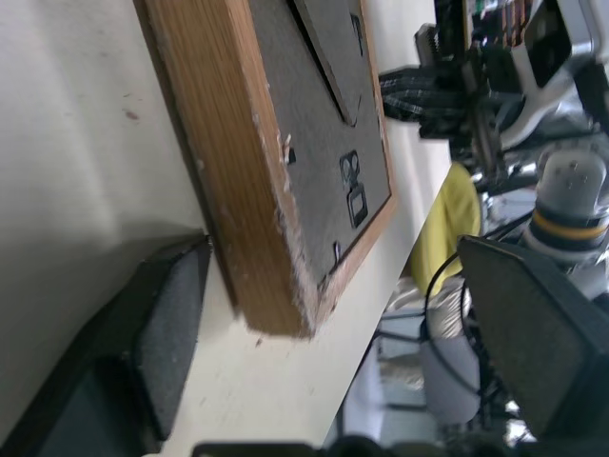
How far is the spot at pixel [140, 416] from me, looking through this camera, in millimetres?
It's 66 mm away.
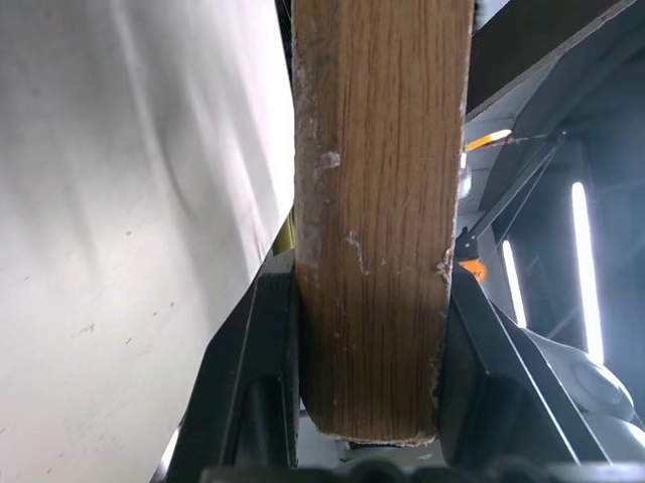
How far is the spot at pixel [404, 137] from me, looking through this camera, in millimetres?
It's 63 mm away.
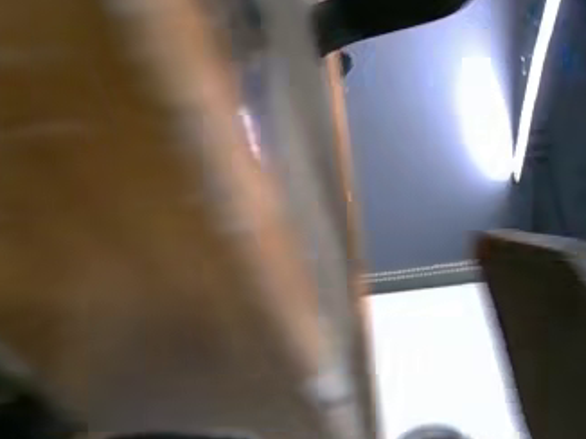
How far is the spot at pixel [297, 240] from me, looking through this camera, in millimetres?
It's 81 mm away.
